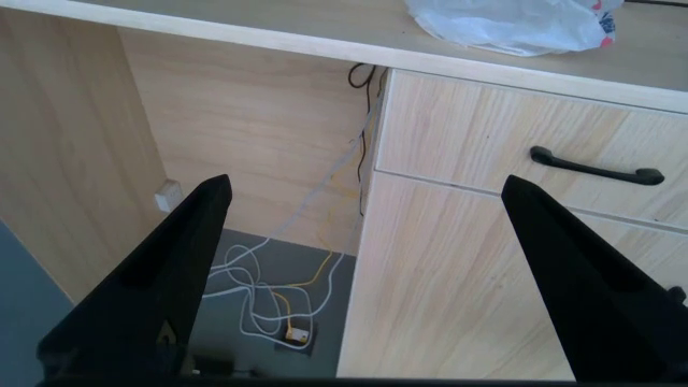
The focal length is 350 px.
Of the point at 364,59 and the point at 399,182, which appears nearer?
the point at 364,59

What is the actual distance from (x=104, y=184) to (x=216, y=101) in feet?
1.26

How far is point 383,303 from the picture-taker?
0.63 m

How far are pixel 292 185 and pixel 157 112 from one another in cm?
45.9

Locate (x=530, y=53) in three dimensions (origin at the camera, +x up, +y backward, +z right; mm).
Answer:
(141, -345, 183)

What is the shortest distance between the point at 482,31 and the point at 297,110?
0.68m

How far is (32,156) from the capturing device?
2.554 feet

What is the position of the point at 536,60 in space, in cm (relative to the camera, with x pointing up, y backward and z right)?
(13.4, -34.5, 19.0)

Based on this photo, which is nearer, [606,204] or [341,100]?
[606,204]

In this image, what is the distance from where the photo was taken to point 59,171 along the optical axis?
0.84 meters

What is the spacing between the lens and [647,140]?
1.145 feet

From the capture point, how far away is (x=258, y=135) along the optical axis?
1048 millimetres

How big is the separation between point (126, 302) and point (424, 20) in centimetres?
38.3

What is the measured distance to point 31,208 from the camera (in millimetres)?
803

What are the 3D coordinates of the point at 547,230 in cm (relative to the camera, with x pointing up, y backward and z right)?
(-1.0, -10.3, 5.9)

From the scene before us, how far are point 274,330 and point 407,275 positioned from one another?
0.70 m

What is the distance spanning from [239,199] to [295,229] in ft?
0.74

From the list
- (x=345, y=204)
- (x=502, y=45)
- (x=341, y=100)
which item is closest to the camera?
(x=502, y=45)

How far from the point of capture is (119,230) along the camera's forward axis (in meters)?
1.07

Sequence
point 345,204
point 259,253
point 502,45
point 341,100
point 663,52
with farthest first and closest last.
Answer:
1. point 259,253
2. point 345,204
3. point 341,100
4. point 663,52
5. point 502,45

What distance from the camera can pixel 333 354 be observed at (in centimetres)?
107.6

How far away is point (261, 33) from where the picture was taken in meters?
0.36
